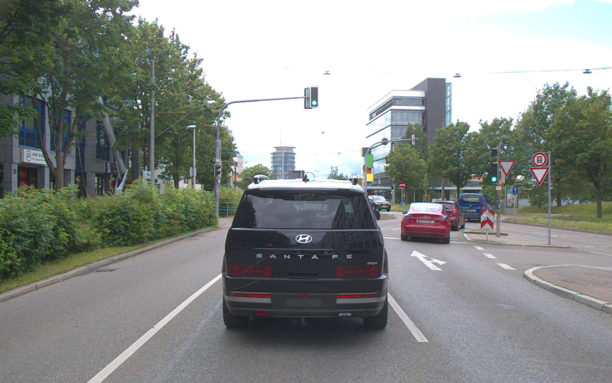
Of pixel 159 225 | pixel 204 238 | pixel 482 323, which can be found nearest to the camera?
pixel 482 323

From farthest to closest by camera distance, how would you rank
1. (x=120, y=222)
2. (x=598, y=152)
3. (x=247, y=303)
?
(x=598, y=152), (x=120, y=222), (x=247, y=303)

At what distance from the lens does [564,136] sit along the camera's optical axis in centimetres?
4380

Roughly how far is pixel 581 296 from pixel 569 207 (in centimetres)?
5277

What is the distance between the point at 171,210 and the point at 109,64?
31.5 ft

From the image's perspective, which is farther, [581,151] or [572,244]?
[581,151]

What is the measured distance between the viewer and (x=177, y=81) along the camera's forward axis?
41949mm

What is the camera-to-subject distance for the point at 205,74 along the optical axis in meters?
49.5

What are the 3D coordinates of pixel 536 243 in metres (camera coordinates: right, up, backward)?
(9.36, -2.00, -22.19)

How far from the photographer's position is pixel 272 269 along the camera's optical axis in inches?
216

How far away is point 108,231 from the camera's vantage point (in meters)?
15.2

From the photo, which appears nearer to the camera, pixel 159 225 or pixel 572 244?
pixel 159 225

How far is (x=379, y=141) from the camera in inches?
1824

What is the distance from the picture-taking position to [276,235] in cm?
545

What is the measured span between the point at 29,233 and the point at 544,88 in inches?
2476

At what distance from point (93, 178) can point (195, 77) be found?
39.2ft

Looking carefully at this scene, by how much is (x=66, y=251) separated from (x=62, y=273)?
208 cm

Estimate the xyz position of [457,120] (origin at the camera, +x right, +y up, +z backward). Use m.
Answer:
(18.24, 8.14, -65.80)

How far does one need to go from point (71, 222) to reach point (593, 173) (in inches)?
1675

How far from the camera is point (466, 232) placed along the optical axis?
86.0 ft

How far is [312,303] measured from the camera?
5367 millimetres

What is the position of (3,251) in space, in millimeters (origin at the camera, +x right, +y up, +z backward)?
(-5429, -1020, -10040)

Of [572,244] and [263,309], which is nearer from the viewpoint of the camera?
[263,309]
